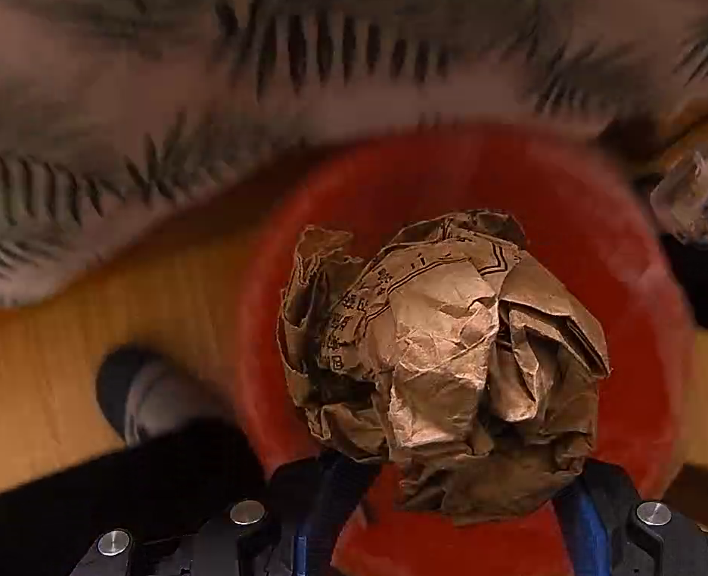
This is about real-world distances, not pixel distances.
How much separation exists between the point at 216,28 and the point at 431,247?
0.369 ft

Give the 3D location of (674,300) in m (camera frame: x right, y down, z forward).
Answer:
(0.217, 0.006, 0.264)

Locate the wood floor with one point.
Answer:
[0, 381]

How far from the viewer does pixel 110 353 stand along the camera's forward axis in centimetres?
52.1

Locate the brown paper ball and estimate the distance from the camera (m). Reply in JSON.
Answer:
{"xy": [445, 367], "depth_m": 0.072}

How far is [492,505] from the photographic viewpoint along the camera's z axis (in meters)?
0.079

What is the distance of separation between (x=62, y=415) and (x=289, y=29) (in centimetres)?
60.6

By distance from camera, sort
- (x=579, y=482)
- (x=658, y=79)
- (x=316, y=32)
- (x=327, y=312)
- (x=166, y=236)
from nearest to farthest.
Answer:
(x=579, y=482), (x=327, y=312), (x=316, y=32), (x=658, y=79), (x=166, y=236)

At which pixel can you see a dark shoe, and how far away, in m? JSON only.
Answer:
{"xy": [139, 386], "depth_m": 0.480}

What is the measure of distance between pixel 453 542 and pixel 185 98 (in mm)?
308

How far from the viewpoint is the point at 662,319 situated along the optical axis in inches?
10.59

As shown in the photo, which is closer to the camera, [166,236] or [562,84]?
[562,84]

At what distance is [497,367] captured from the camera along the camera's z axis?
2.89 inches

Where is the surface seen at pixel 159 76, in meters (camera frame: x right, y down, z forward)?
(-0.075, -0.077, 0.149)

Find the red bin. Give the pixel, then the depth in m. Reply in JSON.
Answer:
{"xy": [635, 275], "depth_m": 0.271}

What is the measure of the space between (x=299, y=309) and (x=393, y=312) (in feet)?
0.093

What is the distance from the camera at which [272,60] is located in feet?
0.553

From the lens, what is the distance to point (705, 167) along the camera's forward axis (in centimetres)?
10.1

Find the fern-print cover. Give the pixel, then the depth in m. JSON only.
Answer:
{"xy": [301, 10], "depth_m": 0.144}

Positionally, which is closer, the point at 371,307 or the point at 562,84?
the point at 371,307

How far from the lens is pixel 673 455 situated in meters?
0.254

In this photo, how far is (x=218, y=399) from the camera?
53.1cm
